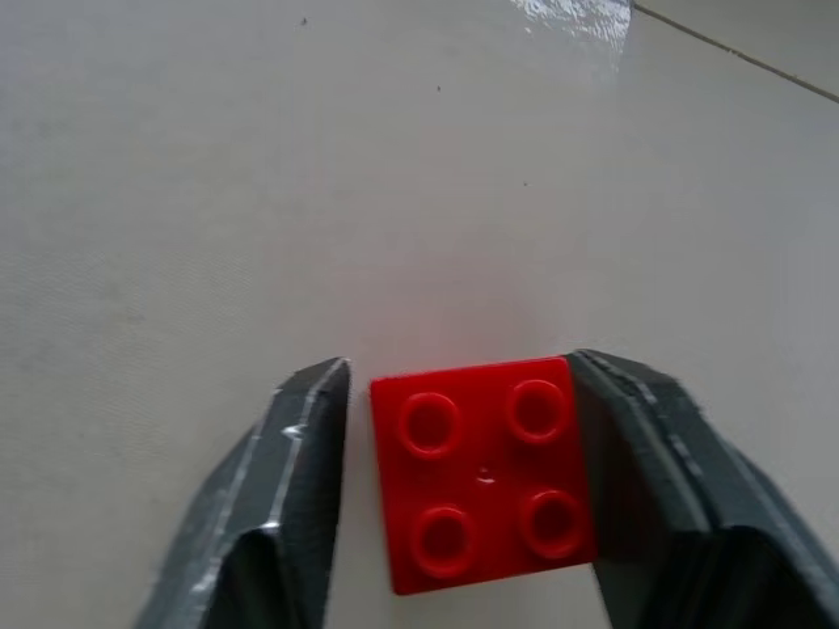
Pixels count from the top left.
To fit around the red cube, the fingers should spread 3 centimetres.
